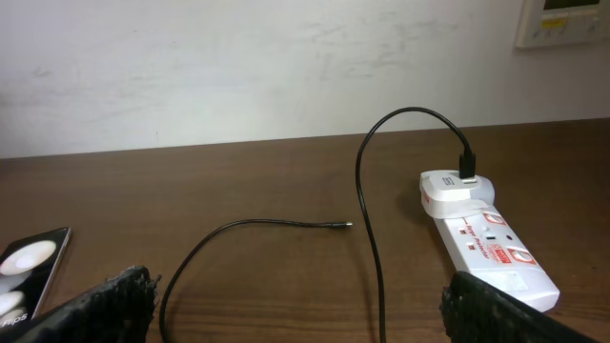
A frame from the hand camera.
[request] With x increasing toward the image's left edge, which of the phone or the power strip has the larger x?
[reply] the phone
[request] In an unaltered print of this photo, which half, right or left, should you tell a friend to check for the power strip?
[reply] right
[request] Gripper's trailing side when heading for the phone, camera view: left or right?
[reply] right
